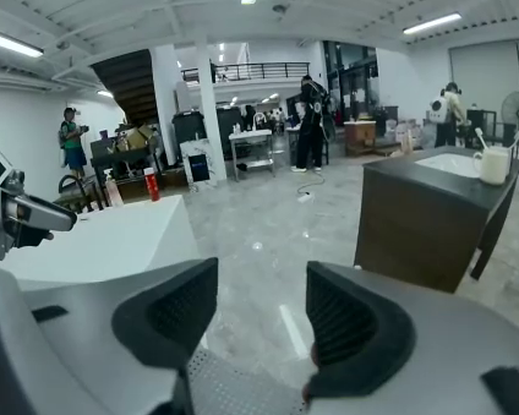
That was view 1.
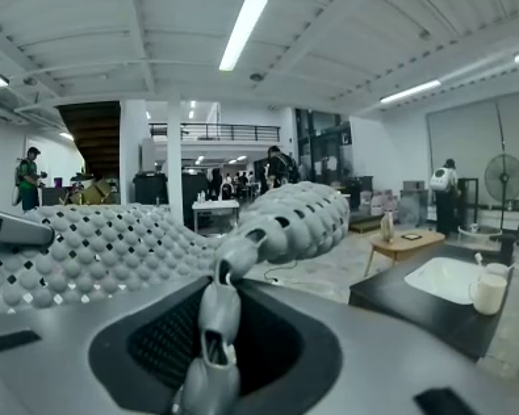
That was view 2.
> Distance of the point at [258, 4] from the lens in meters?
The depth is 1.1 m.
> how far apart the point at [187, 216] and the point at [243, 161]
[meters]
It's about 2.4 m.
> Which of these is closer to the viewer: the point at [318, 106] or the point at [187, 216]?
The point at [187, 216], I think.
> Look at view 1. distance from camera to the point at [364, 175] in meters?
Roughly 0.7 m.
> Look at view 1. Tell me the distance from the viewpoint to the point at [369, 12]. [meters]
Somewhere near 1.9 m.
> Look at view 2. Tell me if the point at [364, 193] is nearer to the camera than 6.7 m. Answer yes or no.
Yes
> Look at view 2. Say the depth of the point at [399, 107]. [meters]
That's 4.1 m.
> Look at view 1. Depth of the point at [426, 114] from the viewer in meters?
I'd estimate 3.2 m.
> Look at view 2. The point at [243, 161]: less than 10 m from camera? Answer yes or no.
Yes
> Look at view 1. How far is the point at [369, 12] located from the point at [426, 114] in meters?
About 2.8 m, straight-line.
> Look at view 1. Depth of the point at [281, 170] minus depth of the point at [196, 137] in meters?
Roughly 0.5 m farther from the camera.
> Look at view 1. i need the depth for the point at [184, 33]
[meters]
Close to 2.2 m.
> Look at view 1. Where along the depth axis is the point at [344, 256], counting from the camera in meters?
It's about 1.3 m away.
